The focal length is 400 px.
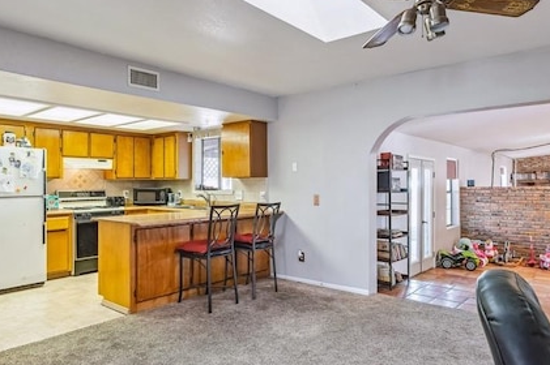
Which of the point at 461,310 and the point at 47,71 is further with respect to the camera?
the point at 461,310

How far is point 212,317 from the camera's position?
3.66m

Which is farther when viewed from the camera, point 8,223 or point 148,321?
point 8,223

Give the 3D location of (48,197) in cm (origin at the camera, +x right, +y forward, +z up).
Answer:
(-324, 549, -21)

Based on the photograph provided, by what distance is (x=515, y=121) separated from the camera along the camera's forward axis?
5.93 m

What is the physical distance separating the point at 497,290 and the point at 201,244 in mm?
3316

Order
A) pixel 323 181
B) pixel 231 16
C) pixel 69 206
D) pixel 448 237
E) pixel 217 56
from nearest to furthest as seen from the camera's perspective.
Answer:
pixel 231 16, pixel 217 56, pixel 323 181, pixel 69 206, pixel 448 237

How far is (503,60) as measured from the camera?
3635mm

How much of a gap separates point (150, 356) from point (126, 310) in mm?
1100

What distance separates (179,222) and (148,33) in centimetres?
193

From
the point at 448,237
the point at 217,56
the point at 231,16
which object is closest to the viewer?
the point at 231,16

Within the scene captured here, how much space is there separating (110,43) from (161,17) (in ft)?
2.41

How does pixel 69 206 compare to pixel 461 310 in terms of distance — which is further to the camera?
pixel 69 206

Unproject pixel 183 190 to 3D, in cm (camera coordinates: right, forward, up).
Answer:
(-158, 673, -14)

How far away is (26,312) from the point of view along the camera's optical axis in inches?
147

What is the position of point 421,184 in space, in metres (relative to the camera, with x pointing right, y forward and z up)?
(2.27, 6.43, -0.03)

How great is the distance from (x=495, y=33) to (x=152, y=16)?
8.24 feet

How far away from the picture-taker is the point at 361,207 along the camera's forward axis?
4545 mm

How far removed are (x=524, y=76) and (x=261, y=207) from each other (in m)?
2.89

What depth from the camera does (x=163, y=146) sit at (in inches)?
257

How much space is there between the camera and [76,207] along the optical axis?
5850mm

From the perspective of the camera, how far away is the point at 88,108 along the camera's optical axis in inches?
161

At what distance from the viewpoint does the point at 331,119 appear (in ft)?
15.7
